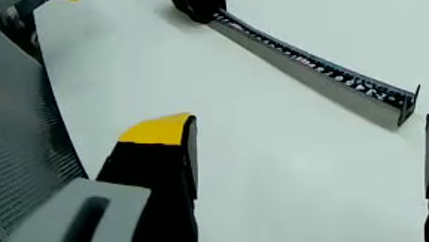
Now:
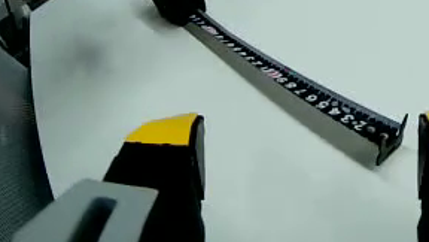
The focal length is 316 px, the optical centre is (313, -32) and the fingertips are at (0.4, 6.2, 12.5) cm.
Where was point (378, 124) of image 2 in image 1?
[396, 95]
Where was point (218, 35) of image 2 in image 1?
[244, 31]
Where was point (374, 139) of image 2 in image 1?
[396, 105]
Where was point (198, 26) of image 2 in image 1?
[223, 23]
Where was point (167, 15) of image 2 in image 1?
[191, 14]
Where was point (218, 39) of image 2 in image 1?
[245, 35]
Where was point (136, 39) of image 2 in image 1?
[159, 36]
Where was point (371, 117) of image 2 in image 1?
[390, 90]
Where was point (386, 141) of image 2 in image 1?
[406, 106]
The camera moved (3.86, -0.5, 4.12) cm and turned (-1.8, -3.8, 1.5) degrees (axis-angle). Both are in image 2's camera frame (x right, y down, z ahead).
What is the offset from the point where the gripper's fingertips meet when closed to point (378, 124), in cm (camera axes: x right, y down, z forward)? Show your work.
In image 1: (396, 95)
Lens distortion: too large to triangulate
Estimated depth ≈ 15.7 cm
Right of the camera ≈ 3.6 cm
Down from the camera ≈ 8.6 cm
From the fingertips = (right, down, depth) - fingertips = (3.6, 8.6, 15.7) - (0.4, 6.2, 12.5) = (3.2, 2.4, 3.2) cm
Between the fingers? no
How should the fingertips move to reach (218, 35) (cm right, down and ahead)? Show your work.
In image 1: (244, 31)
Lens distortion: small
Without the rotation = (244, 31) rotated by (1.8, 3.8, -1.5) degrees = (268, 22)
Disparity in x = 268 - 218 = 50 px
Pixels from centre = 268 - 313 = -45 px
Depth = (focal length * move right - pixels from centre * move ahead) / disparity = (316 * 3.86 - (-45) * 4.12) / 50 = (1219.76 - (-185.4)) / 50 = 1405.16 / 50 = 28.1 cm
Right of the camera ≈ -8.9 cm
Down from the camera ≈ 6.2 cm
From the fingertips = (right, down, depth) - fingertips = (-8.9, 6.2, 28.1) - (0.4, 6.2, 12.5) = (-9.3, 0.0, 15.6) cm
Between the fingers? no
